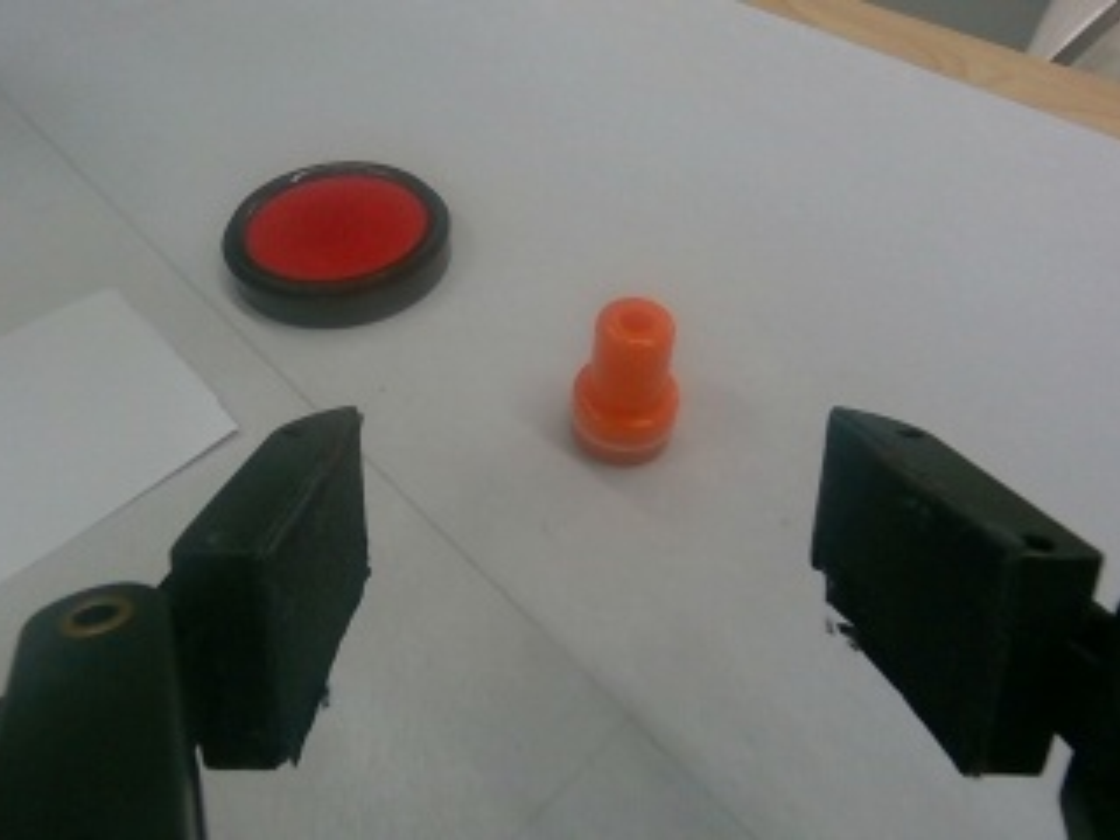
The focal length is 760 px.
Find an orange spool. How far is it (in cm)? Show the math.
Position in the image: (624, 393)
Edge pixels: (626, 299), (626, 463)
Size in the image = 463 - 299 = 164 px
Real size: about 4.0 cm
Depth = focal length * real size / size in the image = 760 * 4.0 / 164 = 18.5 cm
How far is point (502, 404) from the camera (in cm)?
20.3
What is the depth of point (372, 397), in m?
0.205
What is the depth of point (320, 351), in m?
0.216
